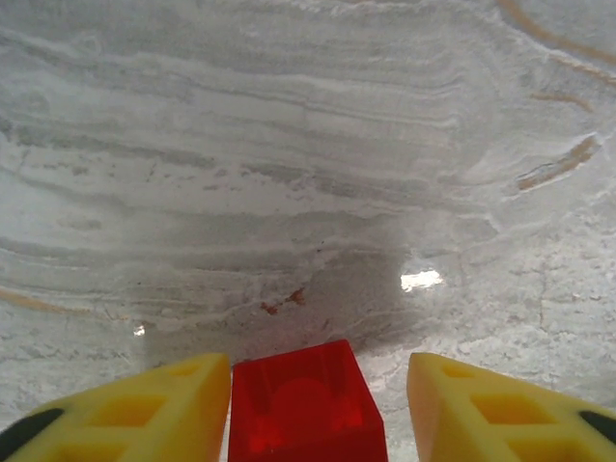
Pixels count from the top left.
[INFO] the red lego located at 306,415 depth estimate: 8 cm
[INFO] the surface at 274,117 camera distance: 9 cm
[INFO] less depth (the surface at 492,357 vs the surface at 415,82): the surface at 415,82
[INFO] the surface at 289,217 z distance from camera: 9 cm
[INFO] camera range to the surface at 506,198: 10 cm
